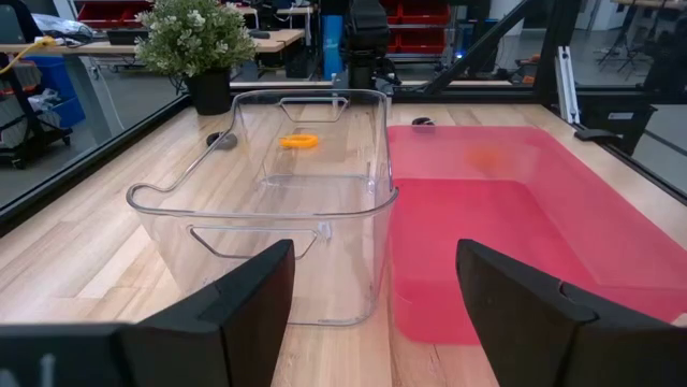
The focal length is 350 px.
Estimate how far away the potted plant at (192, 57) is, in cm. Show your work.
Real span ≈ 19.6 cm
Opposite edges: (136, 57), (252, 57)
Span in pixels = 252 - 136 = 116 px
Distance from the camera = focal length × real span / span in pixels = 350 × 19.6 / 116 = 59.1 cm
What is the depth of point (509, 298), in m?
0.078
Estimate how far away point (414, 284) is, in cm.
21.5
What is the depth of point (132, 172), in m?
0.479
